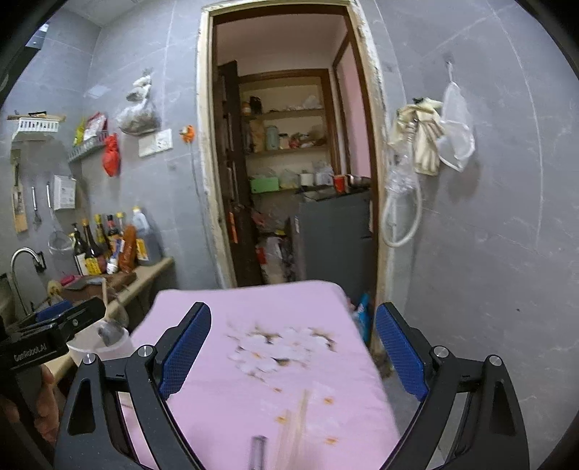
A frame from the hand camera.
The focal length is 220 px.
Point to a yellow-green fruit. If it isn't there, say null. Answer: null
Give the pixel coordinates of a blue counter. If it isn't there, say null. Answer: null
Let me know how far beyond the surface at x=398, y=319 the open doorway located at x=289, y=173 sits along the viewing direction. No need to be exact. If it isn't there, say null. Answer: 1990mm
